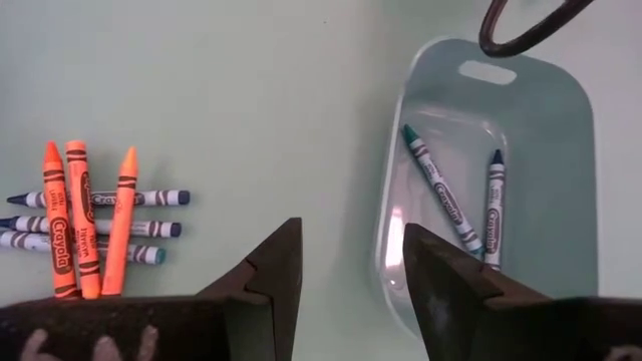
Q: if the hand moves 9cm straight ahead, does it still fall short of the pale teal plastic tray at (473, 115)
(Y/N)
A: Y
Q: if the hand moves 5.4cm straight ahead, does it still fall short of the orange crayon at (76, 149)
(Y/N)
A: Y
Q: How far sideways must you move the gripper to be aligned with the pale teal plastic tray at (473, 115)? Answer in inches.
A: 3.6in to the right, more or less.
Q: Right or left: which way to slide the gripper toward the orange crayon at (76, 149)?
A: Going by the photo, left.
